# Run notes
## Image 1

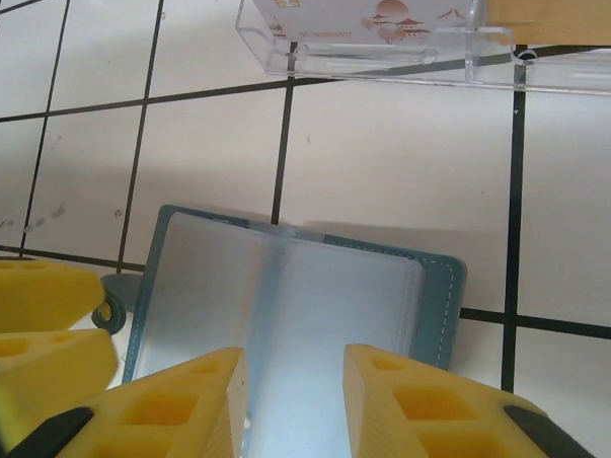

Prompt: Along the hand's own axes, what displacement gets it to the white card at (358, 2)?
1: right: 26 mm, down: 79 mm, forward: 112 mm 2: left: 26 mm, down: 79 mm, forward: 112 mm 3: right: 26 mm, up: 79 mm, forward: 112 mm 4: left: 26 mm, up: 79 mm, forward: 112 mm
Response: 3

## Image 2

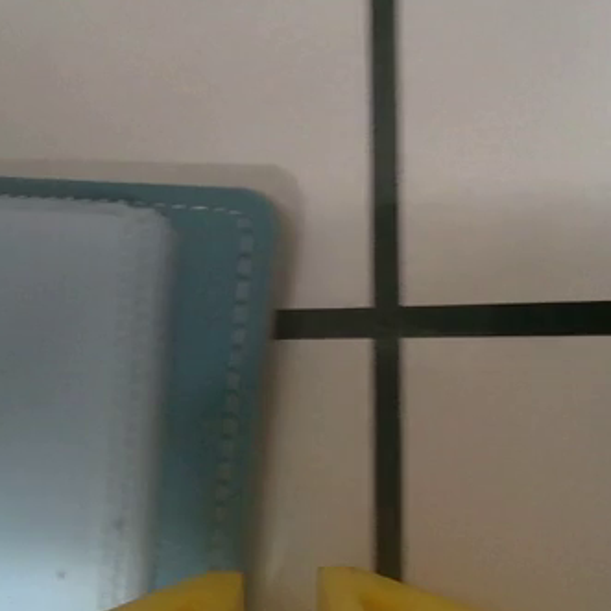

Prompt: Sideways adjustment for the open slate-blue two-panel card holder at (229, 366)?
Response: left: 7 mm

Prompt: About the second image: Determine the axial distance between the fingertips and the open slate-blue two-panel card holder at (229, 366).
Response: 16 mm

